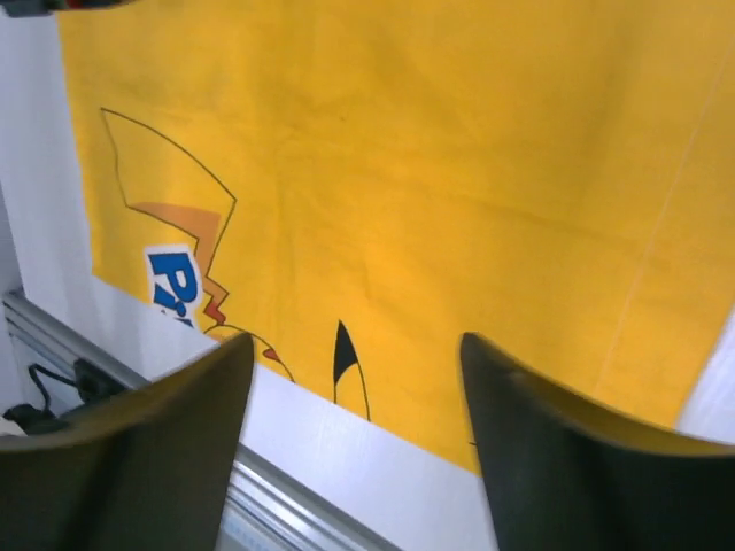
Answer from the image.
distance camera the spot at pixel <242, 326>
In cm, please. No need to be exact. I'd say 41 cm.
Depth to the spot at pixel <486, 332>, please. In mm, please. Somewhere near 283 mm.
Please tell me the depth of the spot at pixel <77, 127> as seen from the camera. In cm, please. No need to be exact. About 45 cm from the camera.
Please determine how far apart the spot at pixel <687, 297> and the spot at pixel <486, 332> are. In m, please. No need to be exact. Estimated: 0.11 m.
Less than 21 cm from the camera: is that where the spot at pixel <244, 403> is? yes
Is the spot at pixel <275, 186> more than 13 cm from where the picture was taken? yes
